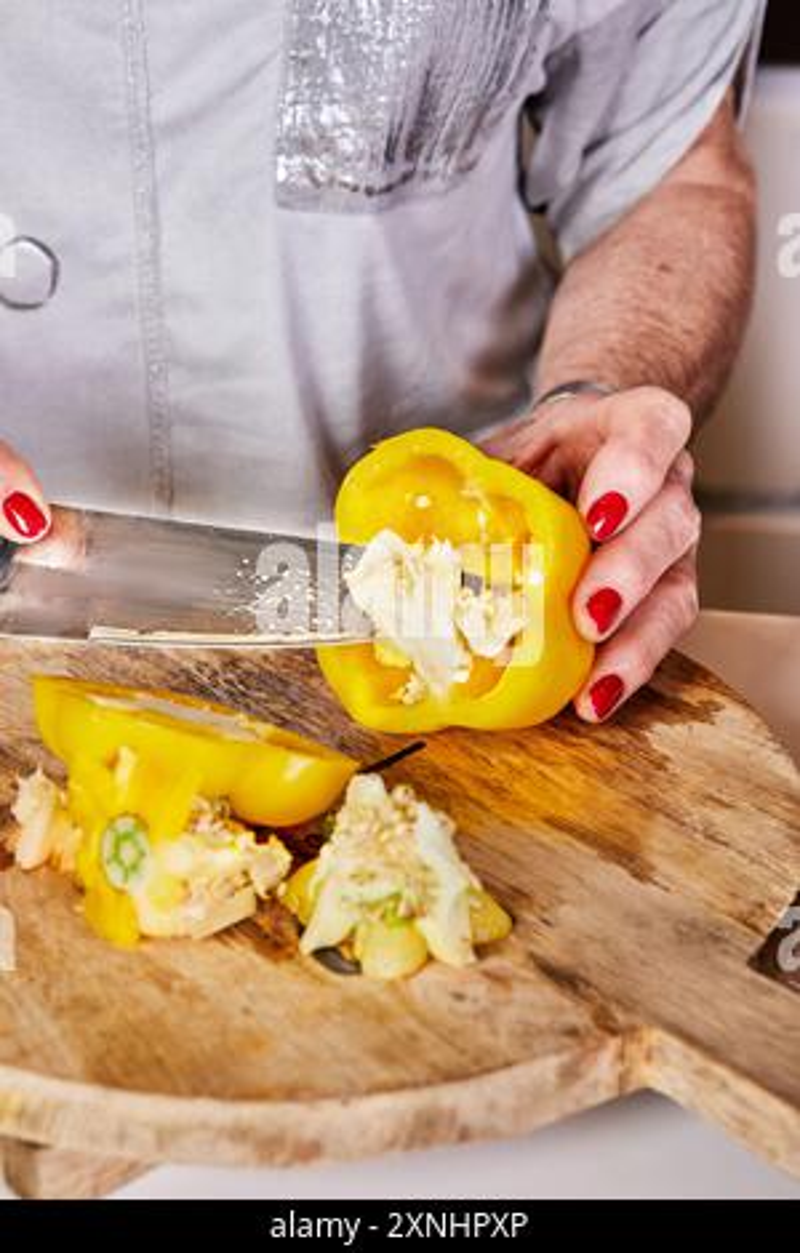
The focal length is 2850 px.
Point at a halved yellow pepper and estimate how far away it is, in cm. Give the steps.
Location: (185, 755)
Opposite edges: (38, 721), (340, 793)
Span in pixels = √((340 - 38)² + (793 - 721)²) = 310 px
Actual span ≈ 9.0 cm
Depth = focal length · actual span / span in pixels = 2850 · 9.0 / 310 = 82.7 cm
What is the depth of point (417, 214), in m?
1.068
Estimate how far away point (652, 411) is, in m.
0.931
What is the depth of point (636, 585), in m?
0.901
